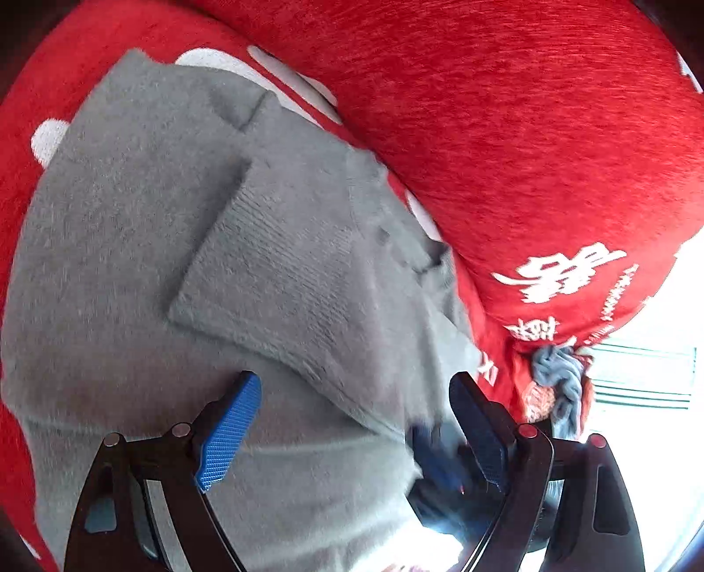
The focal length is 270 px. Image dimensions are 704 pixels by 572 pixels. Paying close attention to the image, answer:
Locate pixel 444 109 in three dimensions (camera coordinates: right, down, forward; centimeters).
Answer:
(5.7, -11.8, 13.2)

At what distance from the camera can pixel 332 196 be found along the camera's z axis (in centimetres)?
16.0

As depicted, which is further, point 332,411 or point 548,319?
point 548,319

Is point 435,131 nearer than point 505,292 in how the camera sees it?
Yes

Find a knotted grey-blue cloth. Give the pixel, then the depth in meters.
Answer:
(559, 387), 0.699 meters

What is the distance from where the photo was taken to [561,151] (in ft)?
0.420

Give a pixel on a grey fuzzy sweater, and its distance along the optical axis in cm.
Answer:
[132,264], 7.7 cm

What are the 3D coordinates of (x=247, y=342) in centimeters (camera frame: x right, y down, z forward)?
(-4.7, 2.0, 11.4)

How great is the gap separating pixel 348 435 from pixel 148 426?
0.120 meters

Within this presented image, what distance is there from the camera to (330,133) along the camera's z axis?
160mm

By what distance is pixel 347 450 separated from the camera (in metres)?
0.159

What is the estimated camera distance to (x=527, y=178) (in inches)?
6.43

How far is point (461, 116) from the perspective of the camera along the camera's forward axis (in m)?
0.133

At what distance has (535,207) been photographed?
0.191 m

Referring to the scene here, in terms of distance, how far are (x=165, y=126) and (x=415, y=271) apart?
0.219 metres

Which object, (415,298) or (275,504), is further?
(415,298)

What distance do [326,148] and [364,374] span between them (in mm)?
144

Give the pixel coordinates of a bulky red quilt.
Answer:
(506, 132)

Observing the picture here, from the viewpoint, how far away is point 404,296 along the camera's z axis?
0.205 metres

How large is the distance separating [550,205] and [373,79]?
178 mm

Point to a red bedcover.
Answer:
(18, 185)
